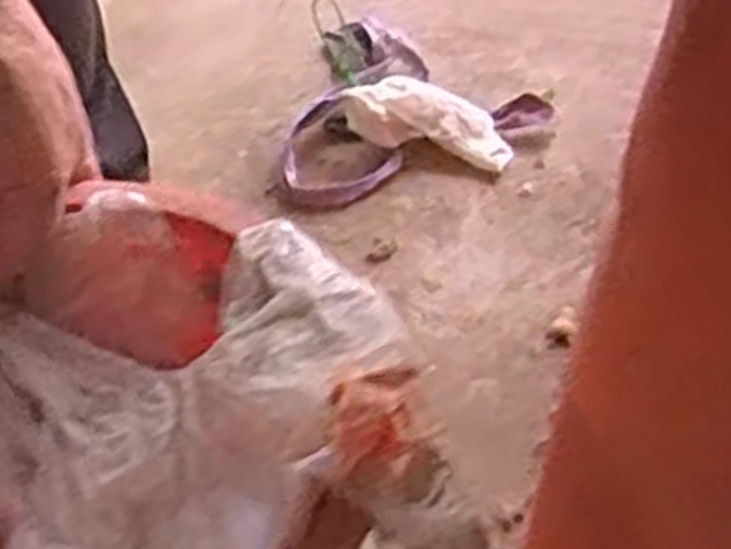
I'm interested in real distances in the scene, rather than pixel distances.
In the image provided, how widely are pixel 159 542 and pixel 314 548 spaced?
0.183ft

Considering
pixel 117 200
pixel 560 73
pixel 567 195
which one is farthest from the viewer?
pixel 560 73

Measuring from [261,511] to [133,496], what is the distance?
0.065 m

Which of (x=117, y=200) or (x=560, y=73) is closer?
(x=117, y=200)

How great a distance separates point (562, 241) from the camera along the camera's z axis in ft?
2.304

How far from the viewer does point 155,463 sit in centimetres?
34.8

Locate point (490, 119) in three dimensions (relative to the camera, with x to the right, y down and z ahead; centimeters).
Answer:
(7.9, -9.9, 74.9)

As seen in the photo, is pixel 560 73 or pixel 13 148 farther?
pixel 560 73

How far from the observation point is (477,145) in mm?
737

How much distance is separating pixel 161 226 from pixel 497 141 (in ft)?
1.308

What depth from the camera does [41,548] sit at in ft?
1.162

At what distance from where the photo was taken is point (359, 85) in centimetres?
73.4

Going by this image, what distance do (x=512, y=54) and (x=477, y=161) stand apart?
0.374 ft

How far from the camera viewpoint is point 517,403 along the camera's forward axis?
63.4 cm

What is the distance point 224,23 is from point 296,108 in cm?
11.6

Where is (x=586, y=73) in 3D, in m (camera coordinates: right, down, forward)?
(0.154, -0.141, 0.823)

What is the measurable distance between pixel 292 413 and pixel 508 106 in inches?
19.56

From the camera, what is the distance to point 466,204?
0.712 meters

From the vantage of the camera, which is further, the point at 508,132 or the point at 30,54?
the point at 508,132

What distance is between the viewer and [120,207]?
14.84 inches

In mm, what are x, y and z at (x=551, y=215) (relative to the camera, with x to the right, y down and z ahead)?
(113, -36, 715)

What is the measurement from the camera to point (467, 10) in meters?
0.842

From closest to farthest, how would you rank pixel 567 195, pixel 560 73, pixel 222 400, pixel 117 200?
pixel 222 400 → pixel 117 200 → pixel 567 195 → pixel 560 73
